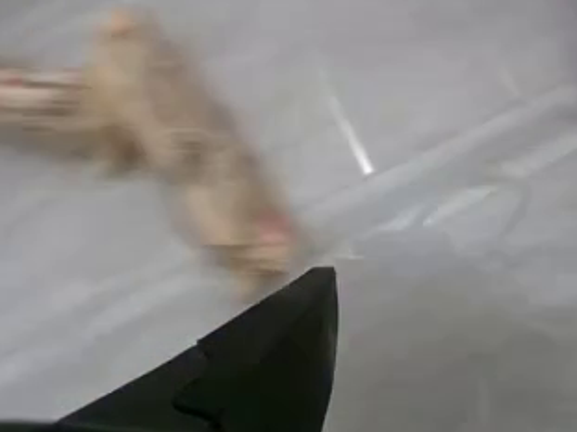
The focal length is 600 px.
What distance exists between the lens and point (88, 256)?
7.05 inches

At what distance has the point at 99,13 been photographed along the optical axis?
0.186 m

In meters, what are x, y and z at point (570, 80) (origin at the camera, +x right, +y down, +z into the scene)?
(0.081, -0.039, 0.161)

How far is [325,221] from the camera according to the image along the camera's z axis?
0.554 feet

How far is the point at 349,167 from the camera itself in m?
0.169

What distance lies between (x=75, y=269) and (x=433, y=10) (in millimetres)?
124

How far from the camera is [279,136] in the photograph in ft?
0.568

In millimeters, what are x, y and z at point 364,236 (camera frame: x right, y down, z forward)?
(21, 6, 167)

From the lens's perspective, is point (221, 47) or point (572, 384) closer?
point (572, 384)

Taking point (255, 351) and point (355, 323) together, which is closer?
point (255, 351)

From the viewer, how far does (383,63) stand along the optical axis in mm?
170

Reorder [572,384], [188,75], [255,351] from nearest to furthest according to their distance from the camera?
[255,351]
[572,384]
[188,75]

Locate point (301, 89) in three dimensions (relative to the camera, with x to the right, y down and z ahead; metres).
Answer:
(0.004, -0.036, 0.174)

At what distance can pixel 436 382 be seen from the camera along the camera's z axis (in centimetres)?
15.9

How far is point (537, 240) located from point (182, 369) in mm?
118

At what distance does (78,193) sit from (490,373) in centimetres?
12.4

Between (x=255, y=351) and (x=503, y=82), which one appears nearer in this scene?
(x=255, y=351)

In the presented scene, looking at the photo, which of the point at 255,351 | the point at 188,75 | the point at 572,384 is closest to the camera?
the point at 255,351

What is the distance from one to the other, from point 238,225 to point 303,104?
0.041 metres

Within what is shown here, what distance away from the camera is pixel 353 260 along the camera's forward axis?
0.546ft

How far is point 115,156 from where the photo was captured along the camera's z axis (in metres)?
0.174

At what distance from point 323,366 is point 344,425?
74mm

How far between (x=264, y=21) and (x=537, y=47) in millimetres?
80
